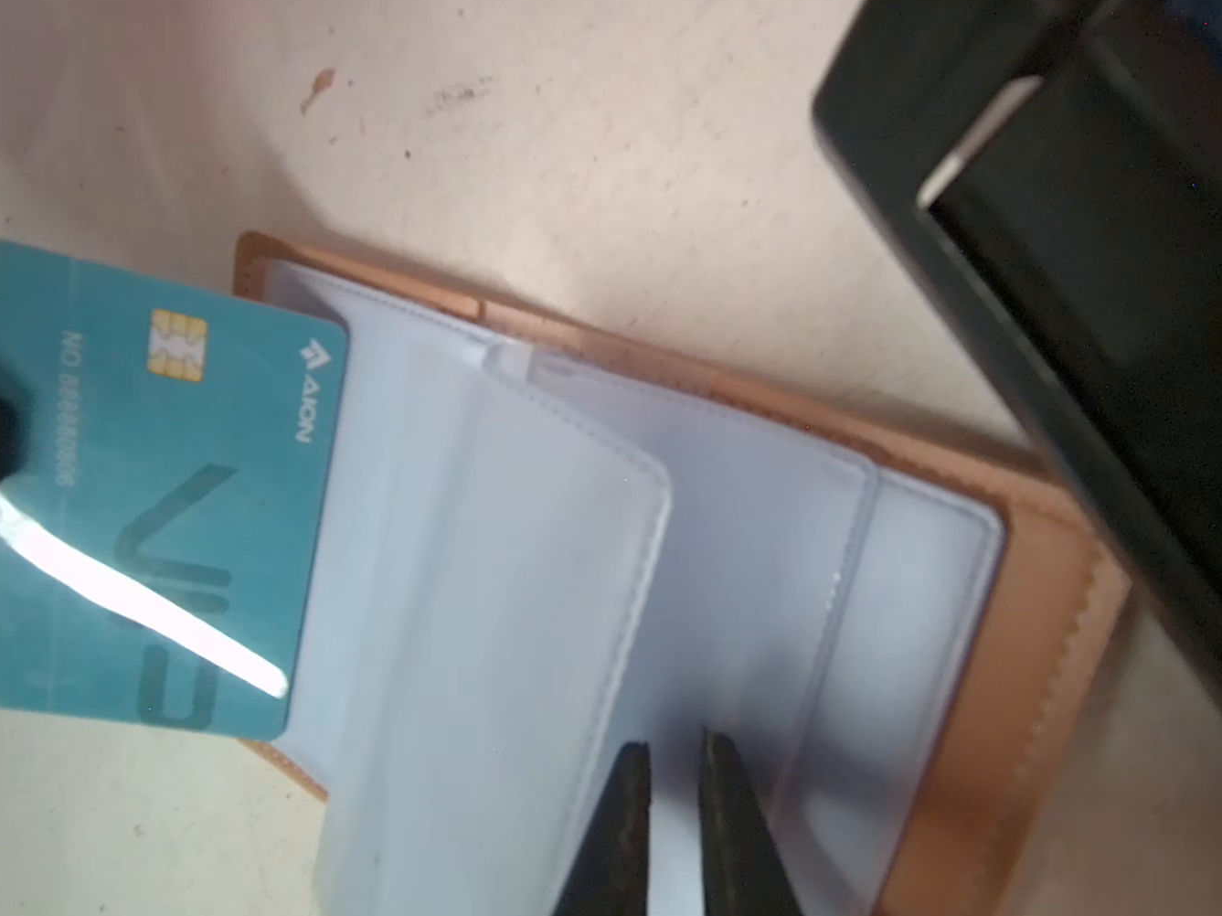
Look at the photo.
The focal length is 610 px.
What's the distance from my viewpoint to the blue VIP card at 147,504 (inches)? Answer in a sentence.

The distance from the camera to the blue VIP card at 147,504 is 4.5 inches.

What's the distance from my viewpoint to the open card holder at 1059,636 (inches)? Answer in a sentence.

The distance from the camera to the open card holder at 1059,636 is 3.3 inches.

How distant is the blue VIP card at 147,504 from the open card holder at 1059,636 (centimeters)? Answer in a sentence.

The estimated distance from the blue VIP card at 147,504 to the open card holder at 1059,636 is 15.3 centimeters.

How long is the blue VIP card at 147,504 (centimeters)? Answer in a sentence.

The longest visible dimension of the blue VIP card at 147,504 is 8.3 centimeters.

